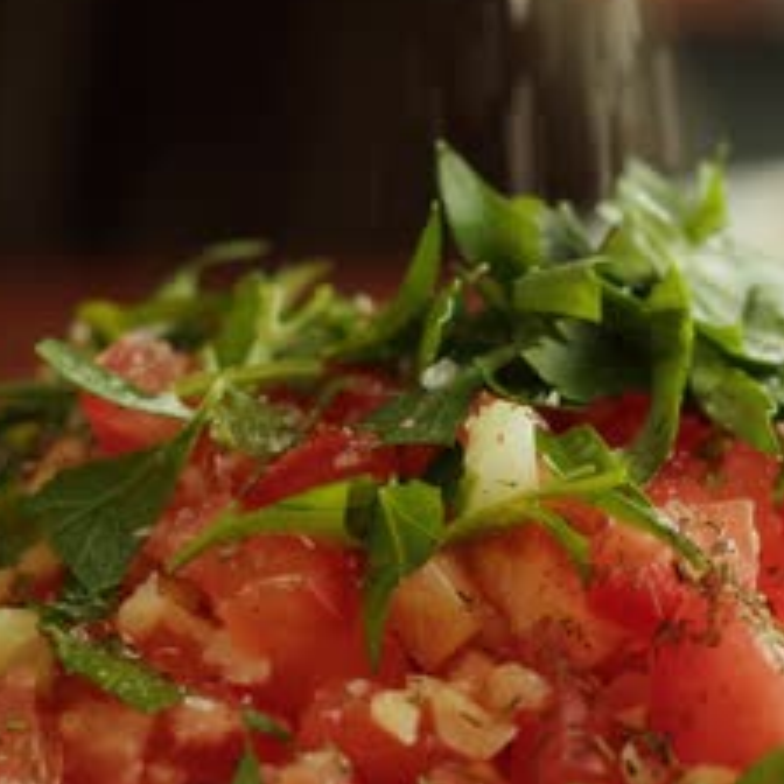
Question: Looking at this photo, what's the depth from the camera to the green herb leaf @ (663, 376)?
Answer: Its depth is about 40 centimeters.

